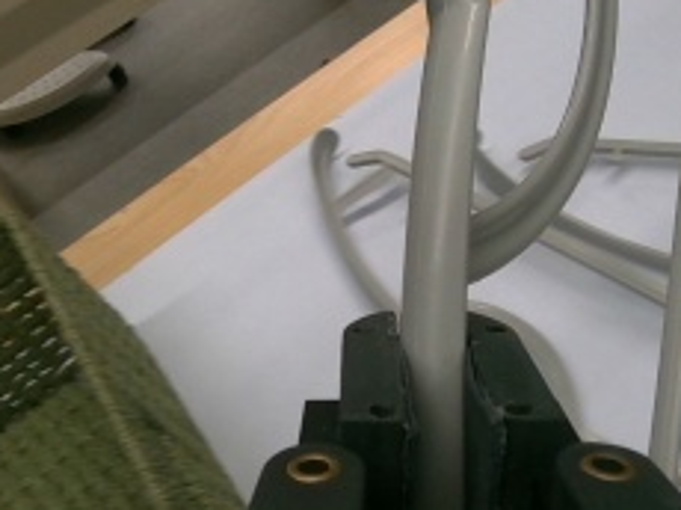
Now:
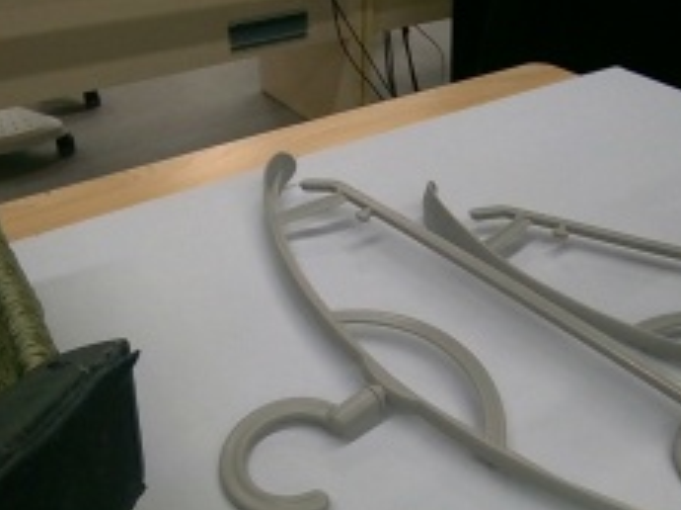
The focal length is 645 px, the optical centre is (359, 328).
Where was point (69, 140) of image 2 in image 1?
[120, 71]
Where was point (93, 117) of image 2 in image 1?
[134, 35]
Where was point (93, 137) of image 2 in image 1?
[140, 59]
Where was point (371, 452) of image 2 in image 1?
hidden
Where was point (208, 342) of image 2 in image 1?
[299, 356]
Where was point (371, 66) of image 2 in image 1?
out of view
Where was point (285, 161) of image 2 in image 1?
[328, 138]
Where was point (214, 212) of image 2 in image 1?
[274, 206]
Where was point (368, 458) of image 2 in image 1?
hidden
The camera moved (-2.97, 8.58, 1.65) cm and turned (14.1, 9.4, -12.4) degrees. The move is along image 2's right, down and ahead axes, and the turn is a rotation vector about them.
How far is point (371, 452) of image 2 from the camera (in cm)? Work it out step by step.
Same point in image 1: hidden, so can't triangulate
Depth by eye ≈ 28.9 cm
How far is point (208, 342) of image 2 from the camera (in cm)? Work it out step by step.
Same point in image 1: (299, 356)
Lens distortion: small
Without the rotation = (299, 356) rotated by (-14.1, -9.4, 12.4) degrees = (162, 496)
Disparity in y = 496 - 342 = 154 px
Pixels from centre = 496 - 328 = 168 px
Depth = (focal length · move down - pixels from centre · move ahead) / disparity = (645 · 8.58 - 168 · 1.65) / 154 = (5534.1 - 277.2) / 154 = 5256.9 / 154 = 34.1 cm
